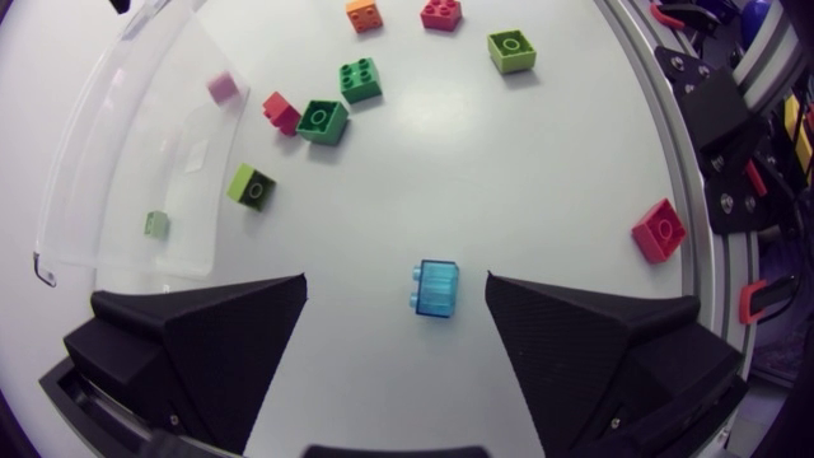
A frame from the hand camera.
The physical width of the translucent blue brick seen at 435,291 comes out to 22 millimetres.
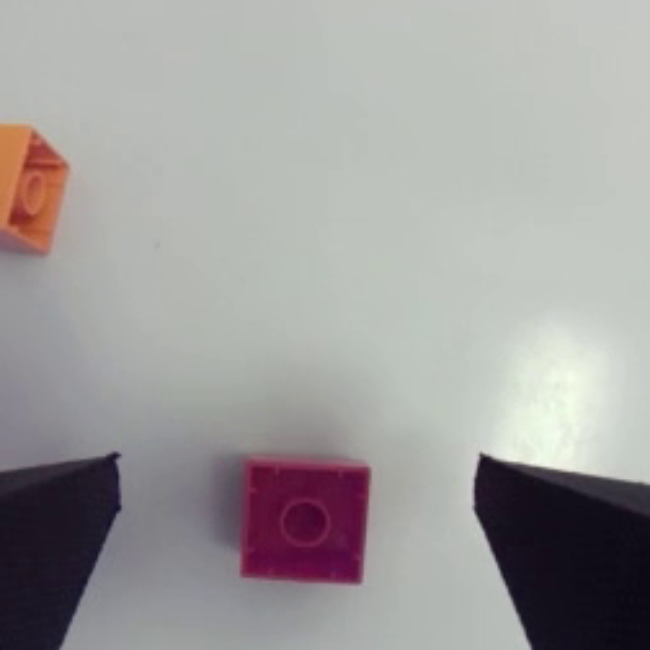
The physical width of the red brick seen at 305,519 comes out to 33 millimetres.
